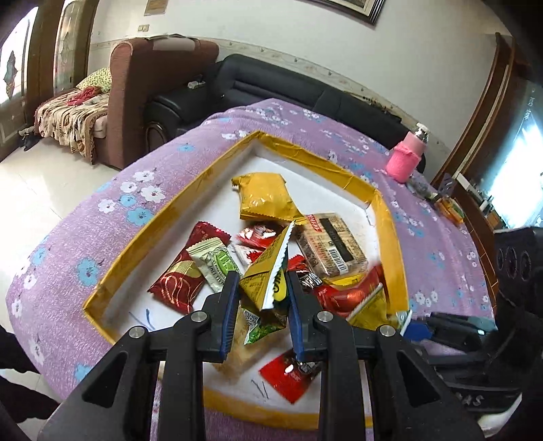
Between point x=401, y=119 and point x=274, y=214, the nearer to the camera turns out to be point x=274, y=214.
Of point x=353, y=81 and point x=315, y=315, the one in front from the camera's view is point x=315, y=315.
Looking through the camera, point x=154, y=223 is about 13.7 centimeters away.
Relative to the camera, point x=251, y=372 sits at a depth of 11.8 centimeters.
